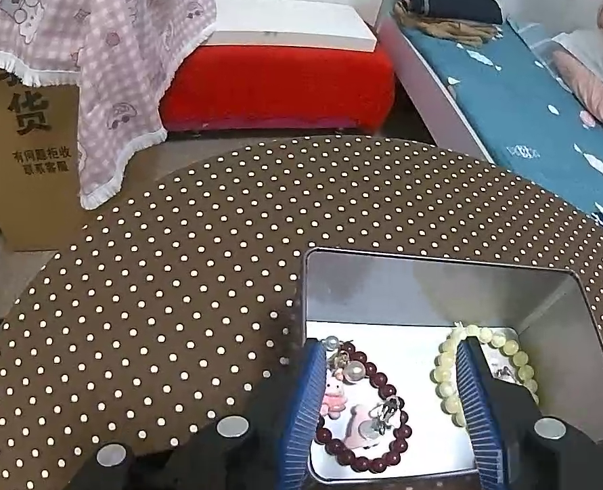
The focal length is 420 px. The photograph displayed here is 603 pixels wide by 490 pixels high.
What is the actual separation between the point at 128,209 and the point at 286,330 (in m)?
0.132

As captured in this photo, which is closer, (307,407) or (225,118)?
(307,407)

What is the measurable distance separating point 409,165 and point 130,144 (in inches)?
25.02

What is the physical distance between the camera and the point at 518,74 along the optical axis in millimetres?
1182

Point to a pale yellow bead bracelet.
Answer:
(518,357)

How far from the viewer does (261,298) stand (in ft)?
0.782

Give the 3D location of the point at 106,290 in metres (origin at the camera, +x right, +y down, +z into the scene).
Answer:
(-0.115, 0.026, 0.225)

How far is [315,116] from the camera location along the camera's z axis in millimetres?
1352

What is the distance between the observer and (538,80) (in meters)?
1.197

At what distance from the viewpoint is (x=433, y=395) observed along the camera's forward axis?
208mm

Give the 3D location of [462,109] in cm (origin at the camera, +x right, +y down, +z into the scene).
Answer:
(41.0, -35.9, 99.8)

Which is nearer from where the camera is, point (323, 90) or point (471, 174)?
point (471, 174)

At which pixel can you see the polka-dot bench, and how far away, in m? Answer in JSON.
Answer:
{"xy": [156, 306], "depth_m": 0.225}

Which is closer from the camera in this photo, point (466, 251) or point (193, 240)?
point (193, 240)

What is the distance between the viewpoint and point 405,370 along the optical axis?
0.710ft

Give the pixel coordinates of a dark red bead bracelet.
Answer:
(386, 458)

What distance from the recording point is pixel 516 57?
1.277m

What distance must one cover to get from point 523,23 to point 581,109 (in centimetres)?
58.3

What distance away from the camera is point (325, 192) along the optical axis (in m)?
0.295

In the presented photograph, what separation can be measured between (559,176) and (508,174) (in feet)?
2.242
